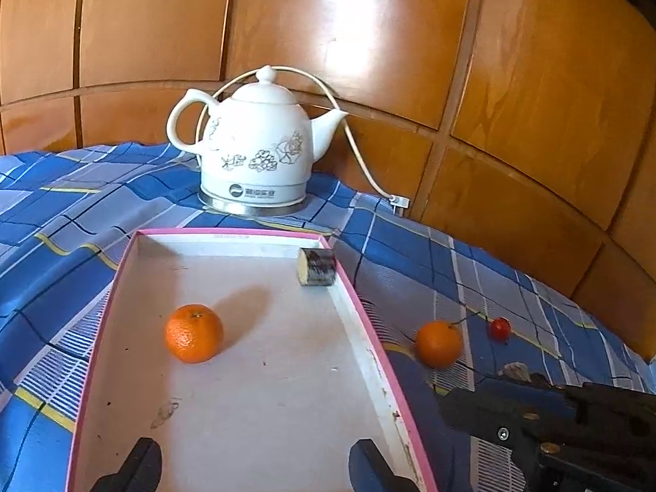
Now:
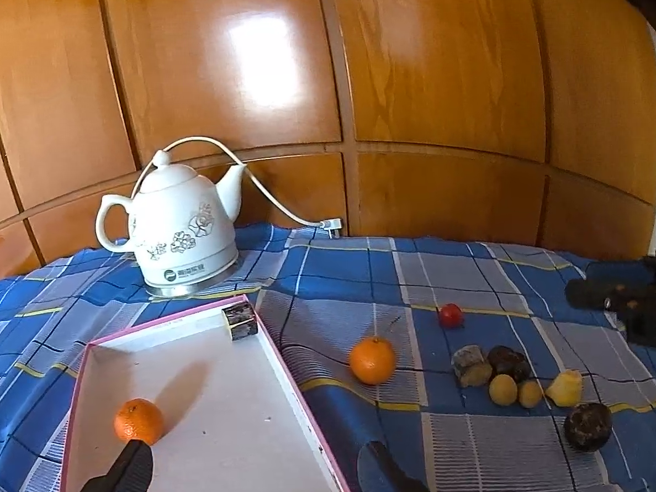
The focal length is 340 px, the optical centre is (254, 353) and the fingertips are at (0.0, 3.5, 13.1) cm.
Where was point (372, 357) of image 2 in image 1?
[442, 340]
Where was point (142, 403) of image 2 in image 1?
[207, 312]
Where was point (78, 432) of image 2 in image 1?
[111, 326]
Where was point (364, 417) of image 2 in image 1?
[424, 395]
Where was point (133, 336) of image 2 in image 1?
[188, 237]
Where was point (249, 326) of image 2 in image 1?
[324, 267]
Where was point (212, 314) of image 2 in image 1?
[281, 242]
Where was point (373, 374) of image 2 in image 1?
[437, 356]
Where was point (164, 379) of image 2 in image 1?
[217, 294]
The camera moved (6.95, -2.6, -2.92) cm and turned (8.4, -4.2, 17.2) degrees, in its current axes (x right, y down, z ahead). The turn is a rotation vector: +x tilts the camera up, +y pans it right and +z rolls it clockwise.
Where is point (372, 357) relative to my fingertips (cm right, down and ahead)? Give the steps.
In image 1: (442, 340)
Lens distortion: too large to triangulate
Depth ~ 26.3 cm
Right of the camera ~ 9.6 cm
Down from the camera ~ 0.3 cm
Offset = (right, down, depth) - fingertips = (9.6, 0.3, 26.3) - (0.0, 3.5, 13.1) = (9.6, -3.2, 13.2) cm
Would the fingertips close on that exact spot? no
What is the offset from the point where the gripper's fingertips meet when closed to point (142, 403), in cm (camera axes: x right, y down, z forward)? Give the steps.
In image 1: (207, 312)
Lens distortion: small
With the camera's turn undone = (207, 312) rotated by (-8.4, 4.2, -17.2) degrees = (230, 373)
Disparity in x = 230 - 142 = 88 px
Pixels from centre = 230 - 254 = -24 px
Depth = (focal length * move right - pixels from centre * move ahead) / disparity = (340 * 6.95 - (-24) * (-2.92)) / 88 = (2363 - 70.08) / 88 = 2292.92 / 88 = 26.1 cm
Right of the camera ~ -8.9 cm
Down from the camera ~ 4.0 cm
Offset = (right, down, depth) - fingertips = (-8.9, 4.0, 26.1) - (0.0, 3.5, 13.1) = (-8.9, 0.5, 13.0) cm
Would the fingertips close on that exact spot? no
